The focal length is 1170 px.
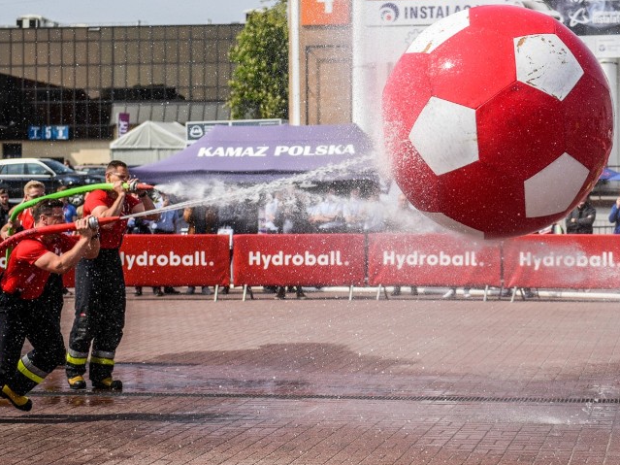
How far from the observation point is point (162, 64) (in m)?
73.7

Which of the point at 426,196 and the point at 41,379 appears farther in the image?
the point at 41,379

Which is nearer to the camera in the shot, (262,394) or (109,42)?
(262,394)

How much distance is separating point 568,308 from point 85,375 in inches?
314

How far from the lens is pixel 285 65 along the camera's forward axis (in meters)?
50.2

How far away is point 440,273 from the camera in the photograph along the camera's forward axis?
56.0 ft

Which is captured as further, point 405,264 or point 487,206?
point 405,264

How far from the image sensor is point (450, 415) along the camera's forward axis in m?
7.78

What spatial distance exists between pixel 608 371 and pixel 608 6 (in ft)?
76.8

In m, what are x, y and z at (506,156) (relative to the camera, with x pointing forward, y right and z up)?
(5.85, 0.98, 0.38)

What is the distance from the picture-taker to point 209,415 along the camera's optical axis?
7.92m

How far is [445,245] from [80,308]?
890cm

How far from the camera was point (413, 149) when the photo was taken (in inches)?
241

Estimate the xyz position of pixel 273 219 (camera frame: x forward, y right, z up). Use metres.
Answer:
(19.62, -0.62, 0.21)

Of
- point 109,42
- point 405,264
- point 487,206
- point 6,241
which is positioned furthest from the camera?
point 109,42

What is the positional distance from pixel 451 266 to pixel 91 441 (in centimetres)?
1055

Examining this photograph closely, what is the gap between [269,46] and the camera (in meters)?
49.1

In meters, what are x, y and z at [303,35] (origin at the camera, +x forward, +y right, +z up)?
(30.12, -0.17, 5.06)

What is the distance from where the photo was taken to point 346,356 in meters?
11.0

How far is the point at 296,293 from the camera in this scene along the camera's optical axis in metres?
18.3

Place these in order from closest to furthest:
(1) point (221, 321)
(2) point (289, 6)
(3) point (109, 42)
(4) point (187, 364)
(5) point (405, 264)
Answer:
(4) point (187, 364), (1) point (221, 321), (5) point (405, 264), (2) point (289, 6), (3) point (109, 42)

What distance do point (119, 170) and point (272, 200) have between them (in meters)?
10.8

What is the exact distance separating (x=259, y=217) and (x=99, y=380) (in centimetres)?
1117
